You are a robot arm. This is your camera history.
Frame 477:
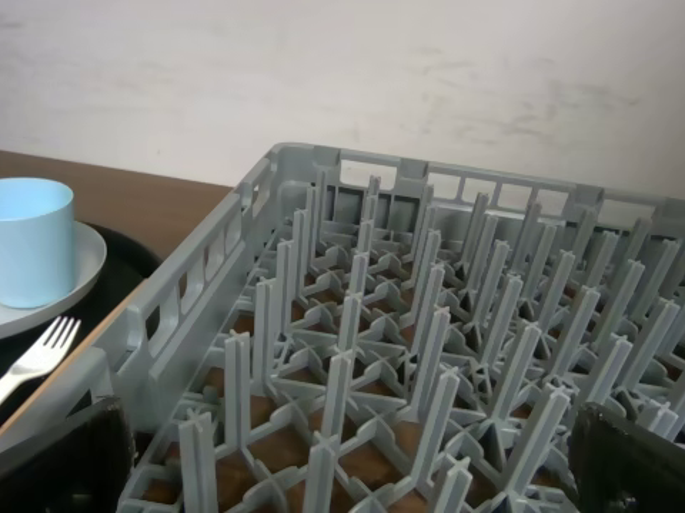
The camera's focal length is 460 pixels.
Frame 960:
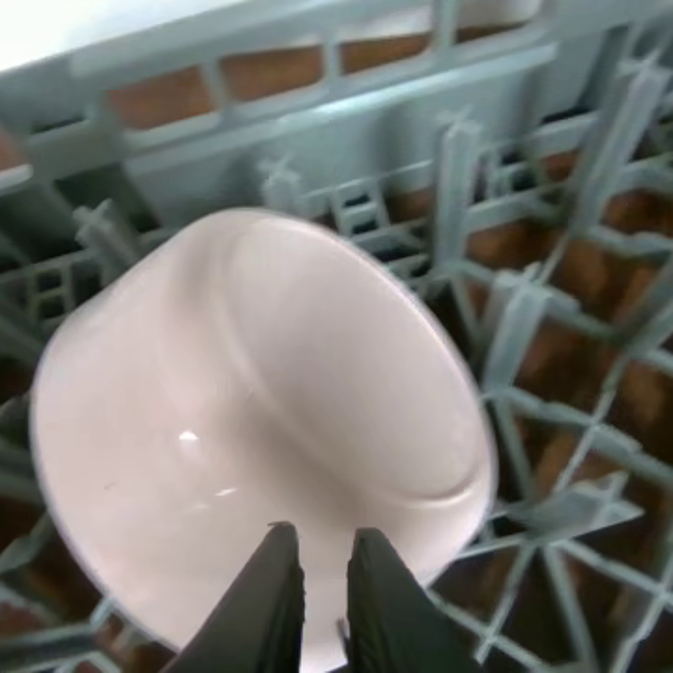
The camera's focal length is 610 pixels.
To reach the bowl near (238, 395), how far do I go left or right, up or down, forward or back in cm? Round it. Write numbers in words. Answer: left two centimetres, then up zero centimetres, then forward five centimetres
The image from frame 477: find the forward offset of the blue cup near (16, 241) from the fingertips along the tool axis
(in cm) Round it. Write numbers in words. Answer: twenty-two centimetres
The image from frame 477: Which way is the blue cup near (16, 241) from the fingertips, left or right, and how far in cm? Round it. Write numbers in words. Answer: left twenty-four centimetres
